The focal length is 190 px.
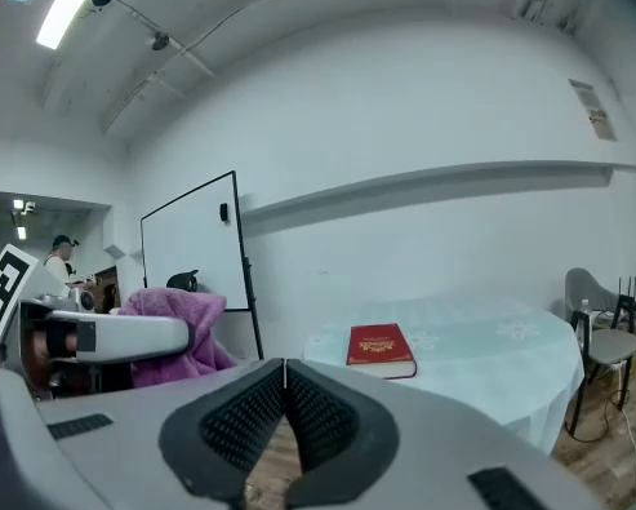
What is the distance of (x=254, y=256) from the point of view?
141.9 centimetres

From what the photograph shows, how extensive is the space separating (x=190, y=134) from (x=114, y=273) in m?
2.107

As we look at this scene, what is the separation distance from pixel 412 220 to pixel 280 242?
0.888 metres

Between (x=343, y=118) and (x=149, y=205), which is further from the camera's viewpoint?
(x=149, y=205)

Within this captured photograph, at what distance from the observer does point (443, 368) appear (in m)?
0.429

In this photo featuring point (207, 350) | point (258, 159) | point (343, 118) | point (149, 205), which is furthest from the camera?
point (149, 205)

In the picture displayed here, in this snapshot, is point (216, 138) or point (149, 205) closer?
point (216, 138)

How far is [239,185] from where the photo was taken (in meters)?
1.285

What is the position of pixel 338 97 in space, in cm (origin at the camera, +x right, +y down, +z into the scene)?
(16.9, -106.1, 112.1)

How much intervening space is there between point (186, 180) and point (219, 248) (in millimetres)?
868

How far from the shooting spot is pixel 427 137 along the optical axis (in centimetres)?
100.4

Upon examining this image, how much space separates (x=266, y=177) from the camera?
1.233 m

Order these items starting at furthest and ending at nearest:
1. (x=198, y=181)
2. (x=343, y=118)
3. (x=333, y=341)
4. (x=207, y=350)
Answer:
1. (x=198, y=181)
2. (x=343, y=118)
3. (x=333, y=341)
4. (x=207, y=350)

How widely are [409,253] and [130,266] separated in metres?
2.752

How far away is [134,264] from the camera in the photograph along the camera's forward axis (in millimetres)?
1622

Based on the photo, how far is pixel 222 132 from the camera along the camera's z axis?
1.327m

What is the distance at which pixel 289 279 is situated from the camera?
1.359 metres

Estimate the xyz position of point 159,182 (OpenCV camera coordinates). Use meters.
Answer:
(-1.582, -0.752, 1.518)

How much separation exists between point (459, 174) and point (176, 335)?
153.0cm

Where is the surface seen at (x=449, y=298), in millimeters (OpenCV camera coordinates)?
(755, 244, 1015)

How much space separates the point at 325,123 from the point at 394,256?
958mm

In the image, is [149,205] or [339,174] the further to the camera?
[149,205]

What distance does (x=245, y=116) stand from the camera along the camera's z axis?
127.6 cm
